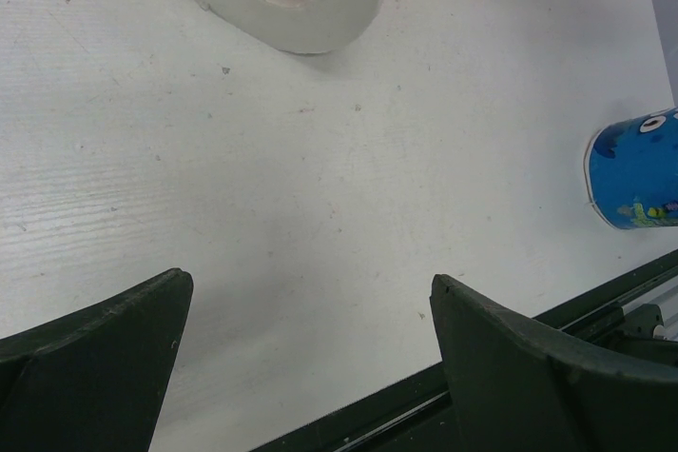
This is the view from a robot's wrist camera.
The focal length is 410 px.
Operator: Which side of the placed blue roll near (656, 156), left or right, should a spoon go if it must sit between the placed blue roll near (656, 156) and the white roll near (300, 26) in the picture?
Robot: left
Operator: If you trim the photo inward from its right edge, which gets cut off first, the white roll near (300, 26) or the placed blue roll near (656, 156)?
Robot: the placed blue roll
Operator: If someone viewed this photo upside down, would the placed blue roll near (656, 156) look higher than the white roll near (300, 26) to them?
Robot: yes
